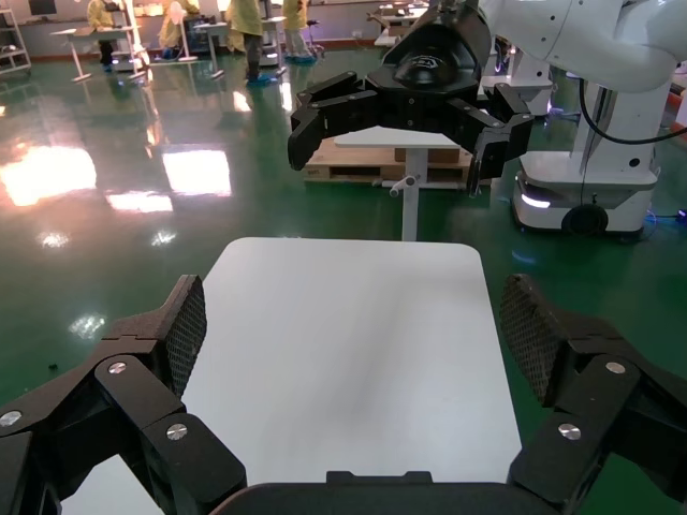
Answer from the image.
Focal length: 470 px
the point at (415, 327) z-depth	83.0 centimeters
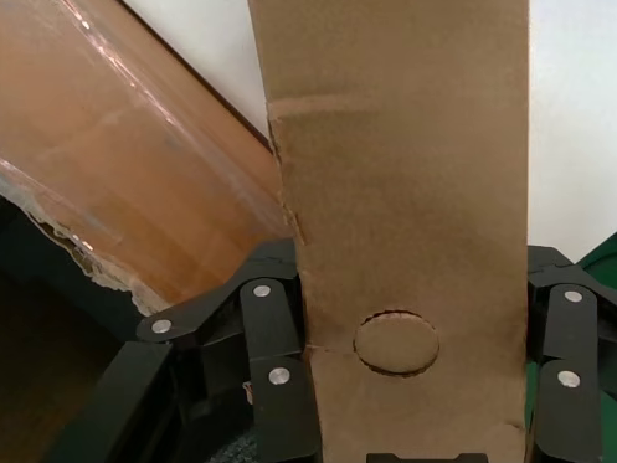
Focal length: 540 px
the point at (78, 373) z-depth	47.6 centimeters
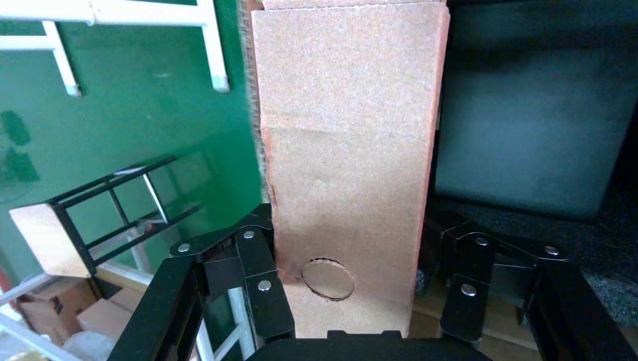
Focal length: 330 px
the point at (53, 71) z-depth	171.8 centimeters
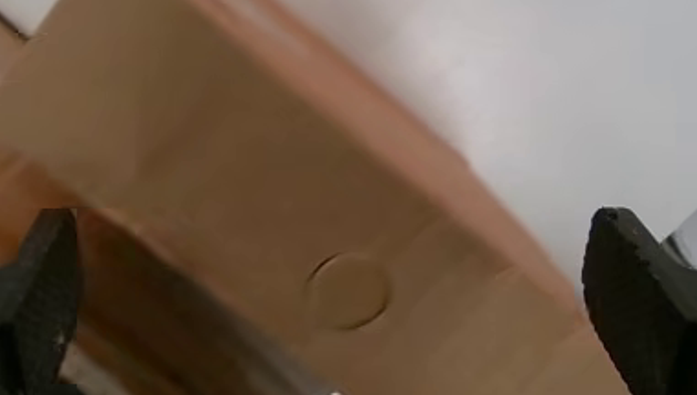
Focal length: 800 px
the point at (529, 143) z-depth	46.8 centimeters
